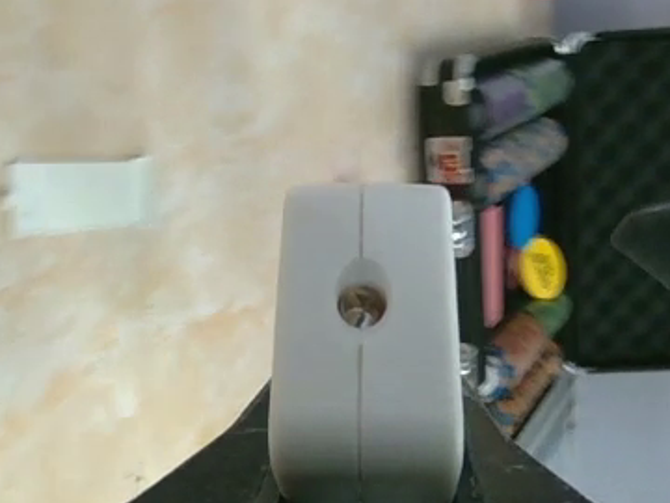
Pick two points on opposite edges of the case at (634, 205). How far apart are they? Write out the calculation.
Real size ~ 30.0 cm
Opposite edges: (622, 32), (646, 367)
Apparent size = sqrt((646 - 622)**2 + (367 - 32)**2) = 336 px
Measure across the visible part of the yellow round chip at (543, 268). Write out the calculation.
Real size ~ 5.1 cm
Opposite edges: (543, 237), (543, 299)
Apparent size = 299 - 237 = 62 px
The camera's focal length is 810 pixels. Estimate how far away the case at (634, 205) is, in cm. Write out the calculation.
Distance from the camera = focal length * real size / apparent size = 810 * 30.0 / 336 = 72.3 cm
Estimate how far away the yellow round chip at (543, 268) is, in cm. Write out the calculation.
Distance from the camera = focal length * real size / apparent size = 810 * 5.1 / 62 = 66.6 cm
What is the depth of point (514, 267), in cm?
64.0
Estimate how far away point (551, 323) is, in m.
0.66
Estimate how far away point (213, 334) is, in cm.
35.1
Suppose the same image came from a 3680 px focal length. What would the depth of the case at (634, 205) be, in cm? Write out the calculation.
Distance from the camera = focal length * real size / apparent size = 3680 * 30.0 / 336 = 328.6 cm
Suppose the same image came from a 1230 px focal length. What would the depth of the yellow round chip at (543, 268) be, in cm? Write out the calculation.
Distance from the camera = focal length * real size / apparent size = 1230 * 5.1 / 62 = 101.2 cm
